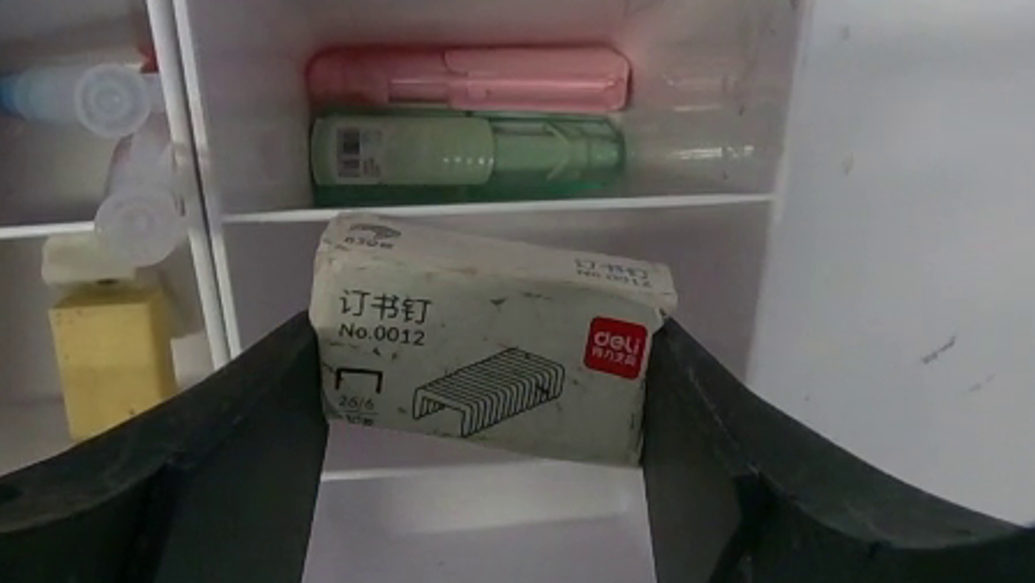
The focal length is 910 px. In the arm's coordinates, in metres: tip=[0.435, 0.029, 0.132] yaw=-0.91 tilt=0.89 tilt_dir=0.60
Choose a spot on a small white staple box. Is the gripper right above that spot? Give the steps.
Small white staple box: at (455, 335)
Going straight down, the gripper lands at: (482, 335)
Gap right in the picture ~ -0.005 m
Gap up in the picture ~ 0.002 m
Picture right, in the arm's axes = (cos(yaw), sin(yaw)) = (cos(-0.91), sin(-0.91)) = (0.614, -0.790)
Picture up, in the arm's axes = (-sin(yaw), cos(yaw)) = (0.790, 0.614)
Move = gap right * picture right + gap up * picture up = -0.005 * (0.614, -0.790) + 0.002 * (0.790, 0.614) = (-0.001, 0.005) m
New position = tip + move = (0.435, 0.029) + (-0.001, 0.005) = (0.434, 0.034) m
Distance to move = sqrt((-0.001)**2 + 0.005**2) = 0.005 m
Lined up (within 0.02 m)? 0.005 < 0.02, so yes
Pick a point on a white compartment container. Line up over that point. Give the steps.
White compartment container: at (448, 542)
Going straight down, the gripper lands at: (482, 335)
Gap right in the picture ~ -0.005 m
Gap up in the picture ~ -0.066 m
Picture right, in the arm's axes = (cos(yaw), sin(yaw)) = (cos(-0.91), sin(-0.91)) = (0.614, -0.790)
Picture up, in the arm's axes = (-sin(yaw), cos(yaw)) = (0.790, 0.614)
Move = gap right * picture right + gap up * picture up = -0.005 * (0.614, -0.790) + (-0.066) * (0.790, 0.614) = (-0.055, -0.037) m
New position = tip + move = (0.435, 0.029) + (-0.055, -0.037) = (0.380, -0.008) m
Distance to move = sqrt((-0.055)**2 + (-0.037)**2) = 0.066 m
Already lined up (within 0.02 m)? 0.066 >= 0.02, so no
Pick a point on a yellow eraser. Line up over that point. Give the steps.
Yellow eraser: at (111, 328)
Going straight down, the gripper lands at: (482, 335)
Gap right in the picture ~ -0.078 m
Gap up in the picture ~ -0.004 m
Picture right, in the arm's axes = (cos(yaw), sin(yaw)) = (cos(-0.91), sin(-0.91)) = (0.614, -0.790)
Picture up, in the arm's axes = (-sin(yaw), cos(yaw)) = (0.790, 0.614)
Move = gap right * picture right + gap up * picture up = -0.078 * (0.614, -0.790) + (-0.004) * (0.790, 0.614) = (-0.051, 0.059) m
New position = tip + move = (0.435, 0.029) + (-0.051, 0.059) = (0.384, 0.088) m
Distance to move = sqrt((-0.051)**2 + 0.059**2) = 0.078 m
Already lined up (within 0.02 m)? 0.078 >= 0.02, so no
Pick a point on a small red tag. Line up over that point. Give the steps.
Small red tag: at (618, 342)
Going straight down, the gripper lands at: (482, 335)
Gap right in the picture ~ 0.020 m
Gap up in the picture ~ 0.001 m
Picture right, in the arm's axes = (cos(yaw), sin(yaw)) = (cos(-0.91), sin(-0.91)) = (0.614, -0.790)
Picture up, in the arm's axes = (-sin(yaw), cos(yaw)) = (0.790, 0.614)
Move = gap right * picture right + gap up * picture up = 0.020 * (0.614, -0.790) + 0.001 * (0.790, 0.614) = (0.013, -0.015) m
New position = tip + move = (0.435, 0.029) + (0.013, -0.015) = (0.448, 0.014) m
Distance to move = sqrt(0.013**2 + (-0.015)**2) = 0.01985 m
Already lined up (within 0.02 m)? 0.01985 < 0.02, so yes
